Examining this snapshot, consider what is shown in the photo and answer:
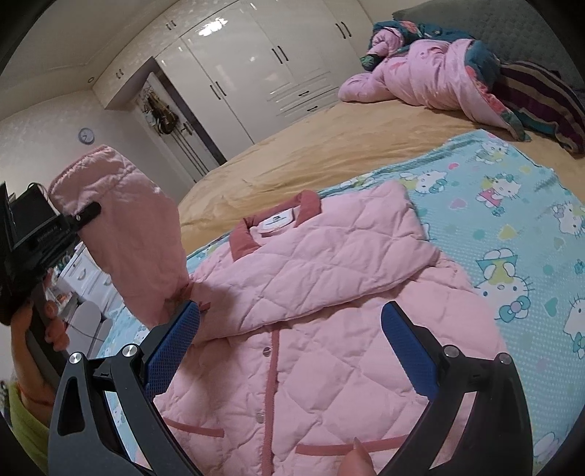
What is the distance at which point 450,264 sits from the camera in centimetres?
23.4

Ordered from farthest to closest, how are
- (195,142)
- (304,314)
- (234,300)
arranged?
(195,142), (234,300), (304,314)

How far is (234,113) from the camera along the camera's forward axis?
219.8 centimetres

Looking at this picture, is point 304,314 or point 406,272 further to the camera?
point 304,314

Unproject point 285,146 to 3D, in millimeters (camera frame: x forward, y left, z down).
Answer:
(1122, 37, -484)

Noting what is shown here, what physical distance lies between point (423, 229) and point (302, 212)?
242mm

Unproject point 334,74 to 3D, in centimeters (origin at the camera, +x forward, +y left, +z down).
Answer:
(198.2, -46.8, -181.7)

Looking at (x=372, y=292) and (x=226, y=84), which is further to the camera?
(x=226, y=84)

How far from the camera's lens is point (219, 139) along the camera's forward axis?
2.370 meters

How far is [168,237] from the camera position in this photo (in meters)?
0.300

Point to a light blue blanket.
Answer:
(512, 227)

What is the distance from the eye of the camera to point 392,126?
0.688 metres

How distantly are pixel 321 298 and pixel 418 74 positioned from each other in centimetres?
82.1

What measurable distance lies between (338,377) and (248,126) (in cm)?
260.4

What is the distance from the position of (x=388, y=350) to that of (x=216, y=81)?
8.865 feet

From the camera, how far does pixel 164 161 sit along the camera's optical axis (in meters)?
2.886

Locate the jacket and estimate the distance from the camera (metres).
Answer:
(311, 293), 0.291 metres

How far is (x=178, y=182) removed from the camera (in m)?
3.073

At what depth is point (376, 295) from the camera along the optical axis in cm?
26.4
